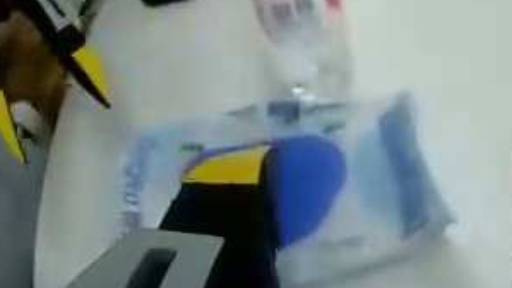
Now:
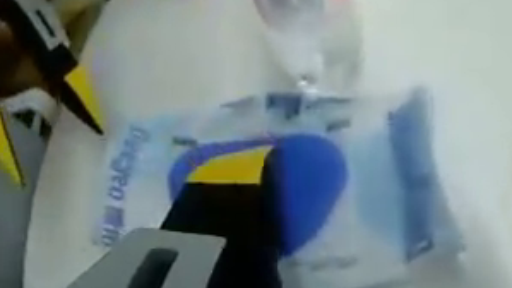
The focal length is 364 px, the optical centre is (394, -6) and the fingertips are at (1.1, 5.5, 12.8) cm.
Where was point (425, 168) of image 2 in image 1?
[415, 160]
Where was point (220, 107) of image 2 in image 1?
[223, 115]
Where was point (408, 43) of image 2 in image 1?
[392, 54]
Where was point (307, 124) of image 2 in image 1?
[305, 127]
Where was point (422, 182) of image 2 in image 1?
[413, 174]
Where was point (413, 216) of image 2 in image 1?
[407, 203]
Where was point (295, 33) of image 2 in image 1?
[293, 47]
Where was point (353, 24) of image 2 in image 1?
[345, 39]
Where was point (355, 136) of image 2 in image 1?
[350, 136]
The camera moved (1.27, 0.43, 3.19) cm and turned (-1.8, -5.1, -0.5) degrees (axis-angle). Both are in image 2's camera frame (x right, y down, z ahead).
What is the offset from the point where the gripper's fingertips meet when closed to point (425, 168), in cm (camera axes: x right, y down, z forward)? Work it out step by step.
In image 1: (415, 160)
Lens distortion: significant, but it mostly cancels in the depth
Corrected for the turn = (415, 160) rotated by (1.8, 5.1, 0.5) degrees = (446, 148)
Disparity in x = 446 - 425 = 21 px
Pixels from centre = 446 - 394 = 52 px
Depth = (focal length * move right - pixels from centre * move ahead) / disparity = (364 * 1.27 - 52 * 3.19) / 21 = (462.28 - 165.88) / 21 = 296.4 / 21 = 14.1 cm
Right of the camera: about 1.3 cm
Down from the camera: about 7.4 cm
Offset = (right, down, depth) - fingertips = (1.3, 7.4, 14.1) - (1.1, 5.5, 12.8) = (0.2, 1.9, 1.3) cm
If I closed now, would that point be between the fingertips? no
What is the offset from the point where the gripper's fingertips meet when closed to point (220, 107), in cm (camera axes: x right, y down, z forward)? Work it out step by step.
In image 1: (223, 115)
Lens distortion: significant, but it mostly cancels in the depth
Corrected for the turn = (223, 115) rotated by (1.8, 5.1, 0.5) degrees = (262, 97)
Disparity in x = 262 - 220 = 42 px
Pixels from centre = 262 - 394 = -132 px
Depth = (focal length * move right - pixels from centre * move ahead) / disparity = (364 * 1.27 - (-132) * 3.19) / 42 = (462.28 - (-421.08)) / 42 = 883.36 / 42 = 21.0 cm
Right of the camera: about -11.4 cm
Down from the camera: about 7.3 cm
Offset = (right, down, depth) - fingertips = (-11.4, 7.3, 21.0) - (1.1, 5.5, 12.8) = (-12.5, 1.8, 8.2) cm
If I closed now, would that point be between the fingertips? no
